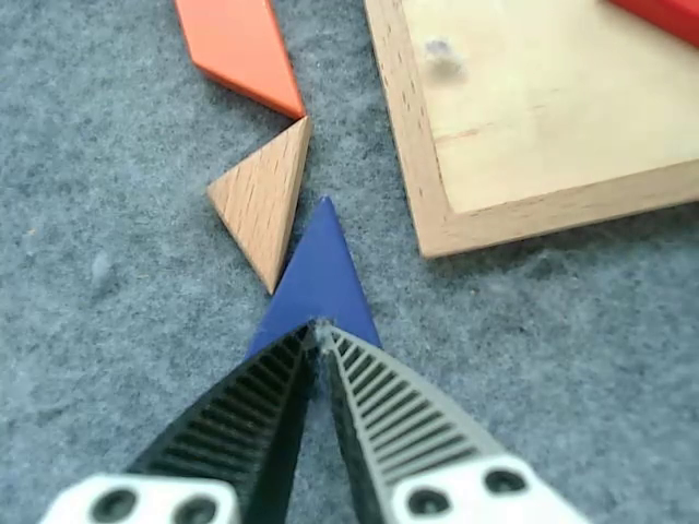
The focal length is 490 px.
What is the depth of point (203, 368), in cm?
14.0
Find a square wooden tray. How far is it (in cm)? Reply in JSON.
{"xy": [561, 126], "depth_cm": 12.9}
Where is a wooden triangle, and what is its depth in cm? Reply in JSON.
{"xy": [253, 197], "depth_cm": 13.1}
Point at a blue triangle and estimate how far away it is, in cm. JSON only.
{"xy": [319, 286], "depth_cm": 12.7}
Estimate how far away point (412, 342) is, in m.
0.133
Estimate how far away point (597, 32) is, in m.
0.129
